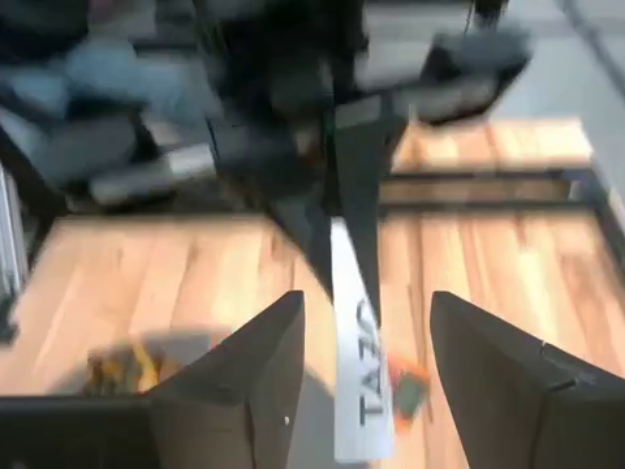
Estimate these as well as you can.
tool tip to the white Tazo sachet = 0.039 m
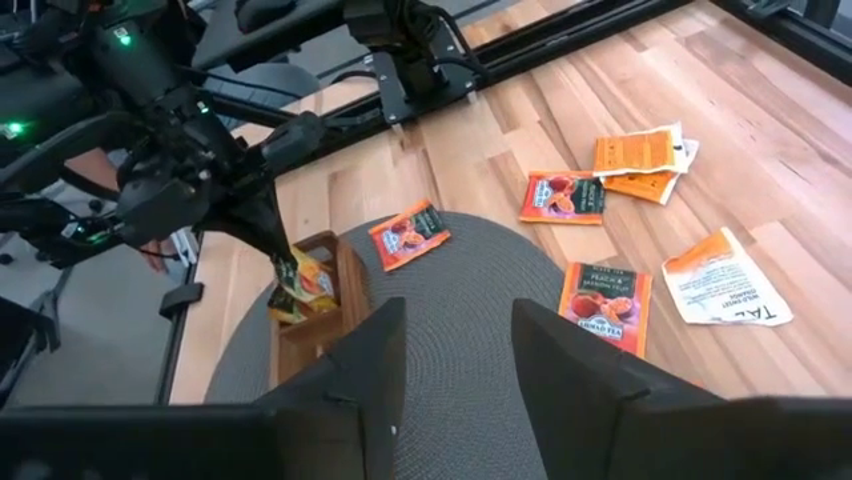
tool tip to the yellow tea sachet near <720, 287> = 0.299 m
